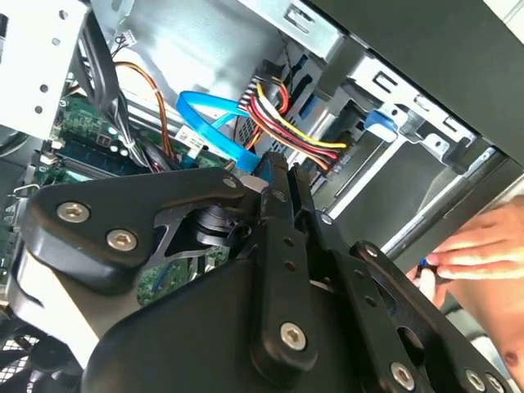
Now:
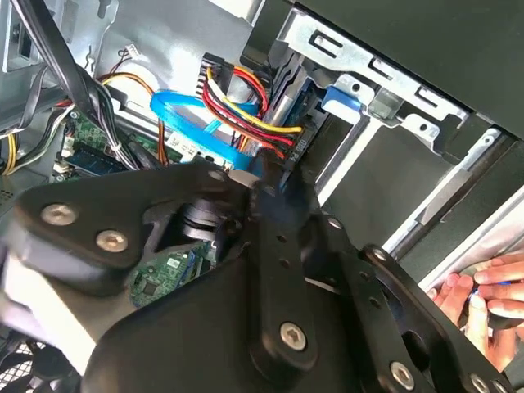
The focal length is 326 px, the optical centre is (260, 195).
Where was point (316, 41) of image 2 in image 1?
[377, 79]
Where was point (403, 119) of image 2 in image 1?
[423, 137]
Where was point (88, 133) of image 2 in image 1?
[77, 122]
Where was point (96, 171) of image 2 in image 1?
[91, 163]
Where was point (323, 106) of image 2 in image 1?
[367, 128]
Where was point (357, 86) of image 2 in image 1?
[395, 111]
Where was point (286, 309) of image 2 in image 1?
on the gripper
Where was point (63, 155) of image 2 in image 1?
[54, 146]
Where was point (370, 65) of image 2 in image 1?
[415, 100]
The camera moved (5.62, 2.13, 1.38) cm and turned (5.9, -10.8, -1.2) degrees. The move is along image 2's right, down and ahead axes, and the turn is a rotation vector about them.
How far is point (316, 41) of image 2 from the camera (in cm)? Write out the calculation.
Match in image 1: (377, 79)
Lens distortion: small
Corrected for the turn = (377, 79) rotated by (-5.9, 10.8, 1.2) degrees = (449, 110)
Parallax in x = 449 − 316 = 133 px
Pixels from centre = 449 − 260 = 189 px
Depth = (focal length × move right − pixels from centre × move ahead) / parallax = (326 × 5.62 − 189 × 1.38) / 133 = (1832.12 − 260.82) / 133 = 1571.3 / 133 = 11.8 cm
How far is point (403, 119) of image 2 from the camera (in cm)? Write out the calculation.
Match in image 1: (423, 137)
Lens distortion: small
Corrected for the turn = (423, 137) rotated by (-5.9, 10.8, 1.2) degrees = (507, 171)
Parallax in x = 507 − 403 = 104 px
Pixels from centre = 507 − 260 = 247 px
Depth = (focal length × move right − pixels from centre × move ahead) / parallax = (326 × 5.62 − 247 × 1.38) / 104 = (1832.12 − 340.86) / 104 = 1491.26 / 104 = 14.3 cm
